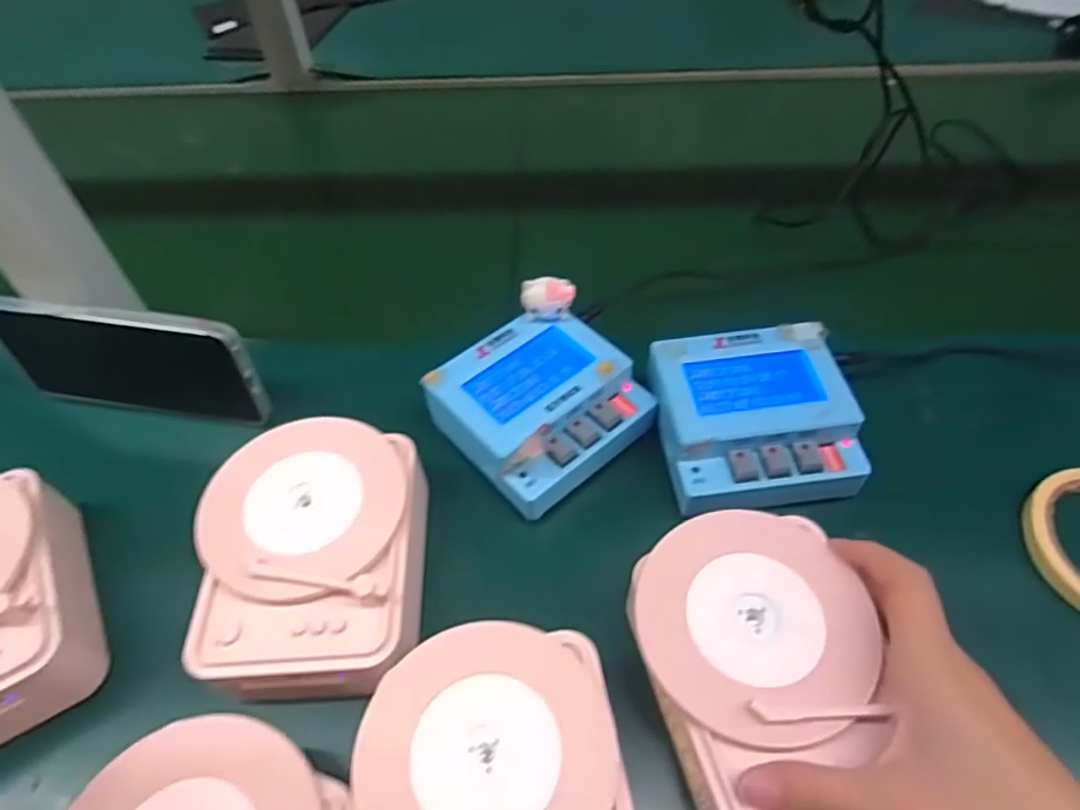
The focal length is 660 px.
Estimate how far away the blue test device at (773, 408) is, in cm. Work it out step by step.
Edges: (658, 433), (860, 406)
True span ≈ 11.6 cm
Span in the image = sqrt((860 - 658)^2 + (433 - 406)^2) = 204 px
Depth = focal length * true span / span in the image = 660 * 11.6 / 204 = 37.5 cm
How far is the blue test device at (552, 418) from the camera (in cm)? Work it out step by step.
Edges: (468, 460), (612, 343)
True span ≈ 11.1 cm
Span in the image = sqrt((612 - 468)^2 + (460 - 343)^2) = 186 px
Depth = focal length * true span / span in the image = 660 * 11.1 / 186 = 39.4 cm
